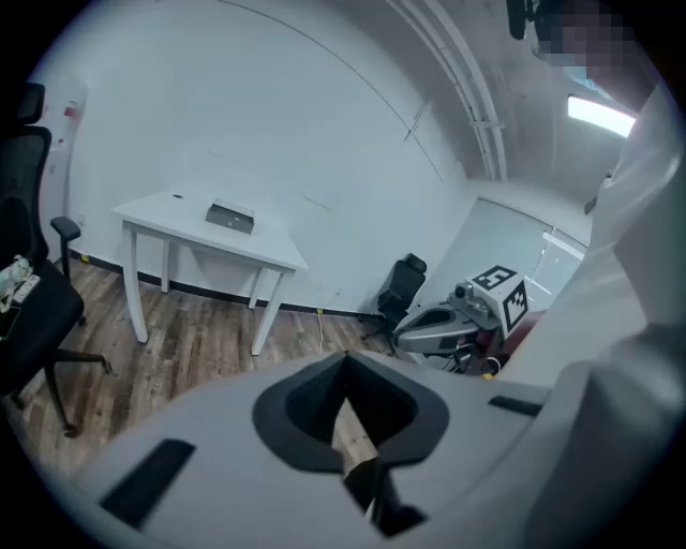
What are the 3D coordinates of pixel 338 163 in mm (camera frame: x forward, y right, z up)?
(1004, -53, 784)

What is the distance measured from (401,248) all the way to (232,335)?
5.943ft

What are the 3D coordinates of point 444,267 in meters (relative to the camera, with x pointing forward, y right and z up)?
(1.866, 1.255, 0.089)

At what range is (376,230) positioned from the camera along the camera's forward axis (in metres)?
1.49

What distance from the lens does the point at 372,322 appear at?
7.215 ft

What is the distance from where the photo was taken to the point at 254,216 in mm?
758

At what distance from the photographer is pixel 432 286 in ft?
6.37

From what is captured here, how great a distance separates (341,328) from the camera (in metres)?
1.70

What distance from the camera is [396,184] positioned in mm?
1308

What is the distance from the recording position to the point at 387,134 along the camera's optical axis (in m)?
1.01

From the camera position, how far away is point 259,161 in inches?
30.71

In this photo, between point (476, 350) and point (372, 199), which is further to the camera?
point (372, 199)

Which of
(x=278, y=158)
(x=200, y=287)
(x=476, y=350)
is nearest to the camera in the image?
(x=476, y=350)

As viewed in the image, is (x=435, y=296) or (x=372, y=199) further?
(x=435, y=296)

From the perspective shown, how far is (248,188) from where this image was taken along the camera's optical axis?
2.726 feet

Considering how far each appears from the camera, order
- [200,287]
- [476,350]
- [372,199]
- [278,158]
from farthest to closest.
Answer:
[372,199], [200,287], [278,158], [476,350]

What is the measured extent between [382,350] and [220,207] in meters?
1.91

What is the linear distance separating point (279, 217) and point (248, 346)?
2.962 feet

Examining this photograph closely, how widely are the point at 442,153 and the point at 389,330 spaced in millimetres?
2111

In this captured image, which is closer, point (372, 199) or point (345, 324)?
point (372, 199)

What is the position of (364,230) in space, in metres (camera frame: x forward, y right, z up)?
(1.427, 0.175, 0.405)

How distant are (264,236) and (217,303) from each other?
739 millimetres

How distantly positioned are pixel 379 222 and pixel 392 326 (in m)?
1.11
